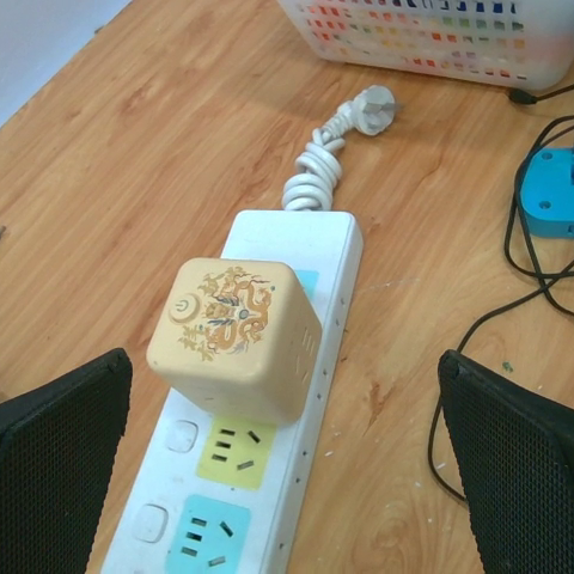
Which image direction, right or left, takes a centred tool away from the white basket near (493, 42)? left
If I push the white basket near (493, 42) from its left side, will it move away from the centre or toward the centre of the photo? away from the centre
